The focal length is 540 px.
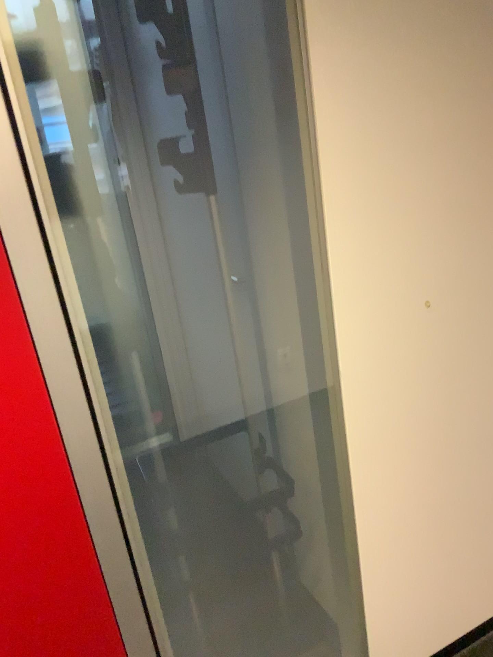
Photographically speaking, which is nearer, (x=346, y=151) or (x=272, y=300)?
(x=346, y=151)

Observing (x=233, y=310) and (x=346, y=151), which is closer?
(x=346, y=151)

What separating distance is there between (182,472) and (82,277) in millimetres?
1732

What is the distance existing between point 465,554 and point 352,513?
0.44 m

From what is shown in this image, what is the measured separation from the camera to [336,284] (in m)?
1.04

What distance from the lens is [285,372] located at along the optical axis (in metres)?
1.46

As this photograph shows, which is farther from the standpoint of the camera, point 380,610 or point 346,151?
point 380,610

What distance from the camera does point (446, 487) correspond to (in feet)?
4.33

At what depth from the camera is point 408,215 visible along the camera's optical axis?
42.4 inches

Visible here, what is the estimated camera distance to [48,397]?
853mm

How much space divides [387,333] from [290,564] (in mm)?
1172

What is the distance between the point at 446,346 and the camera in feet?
3.97

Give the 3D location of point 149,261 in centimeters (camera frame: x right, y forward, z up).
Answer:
(-44, 250, 27)

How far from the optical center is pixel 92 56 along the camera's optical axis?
231 centimetres

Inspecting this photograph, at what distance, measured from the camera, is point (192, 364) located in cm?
244

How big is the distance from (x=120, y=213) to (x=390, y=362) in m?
1.63

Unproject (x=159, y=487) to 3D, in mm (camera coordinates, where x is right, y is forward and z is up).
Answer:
(-385, 2436, -744)

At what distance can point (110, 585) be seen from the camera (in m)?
0.98

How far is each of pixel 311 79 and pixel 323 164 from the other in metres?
0.14

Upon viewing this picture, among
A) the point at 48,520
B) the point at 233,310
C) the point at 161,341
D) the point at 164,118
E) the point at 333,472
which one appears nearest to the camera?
the point at 48,520

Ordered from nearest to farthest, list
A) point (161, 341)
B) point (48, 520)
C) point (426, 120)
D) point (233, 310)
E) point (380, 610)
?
1. point (48, 520)
2. point (426, 120)
3. point (380, 610)
4. point (233, 310)
5. point (161, 341)

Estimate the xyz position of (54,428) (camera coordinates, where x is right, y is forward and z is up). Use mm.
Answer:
(-304, 866, -171)

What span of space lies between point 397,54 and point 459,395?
0.74 m
